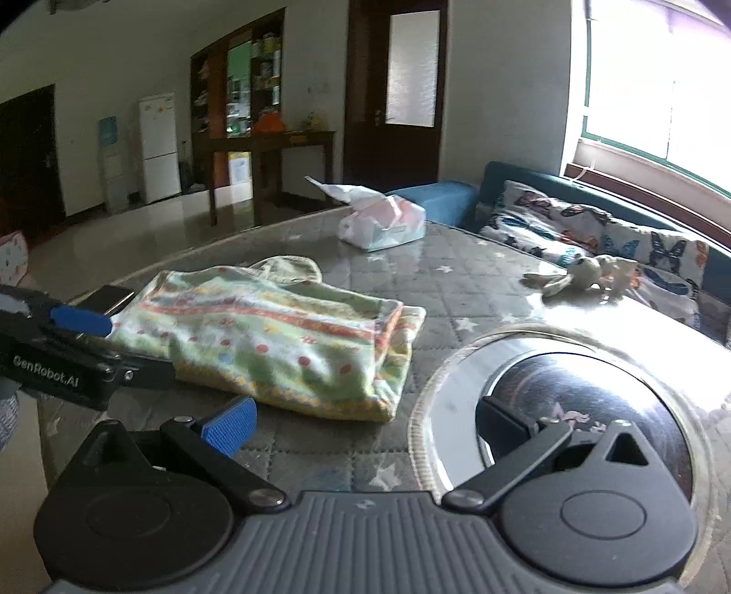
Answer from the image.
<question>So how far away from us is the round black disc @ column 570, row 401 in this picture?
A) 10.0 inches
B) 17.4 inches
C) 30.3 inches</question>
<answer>A) 10.0 inches</answer>
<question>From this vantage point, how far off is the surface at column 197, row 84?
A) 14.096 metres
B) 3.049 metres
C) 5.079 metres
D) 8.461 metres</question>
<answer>B) 3.049 metres</answer>
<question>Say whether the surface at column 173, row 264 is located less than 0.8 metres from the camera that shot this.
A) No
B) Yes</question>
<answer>B) Yes</answer>
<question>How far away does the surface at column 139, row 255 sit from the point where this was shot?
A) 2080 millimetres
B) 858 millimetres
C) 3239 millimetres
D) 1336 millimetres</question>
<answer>A) 2080 millimetres</answer>
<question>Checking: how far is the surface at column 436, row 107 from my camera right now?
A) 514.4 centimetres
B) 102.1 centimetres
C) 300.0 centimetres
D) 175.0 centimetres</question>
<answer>D) 175.0 centimetres</answer>
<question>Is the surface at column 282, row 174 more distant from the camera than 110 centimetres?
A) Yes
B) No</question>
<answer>A) Yes</answer>
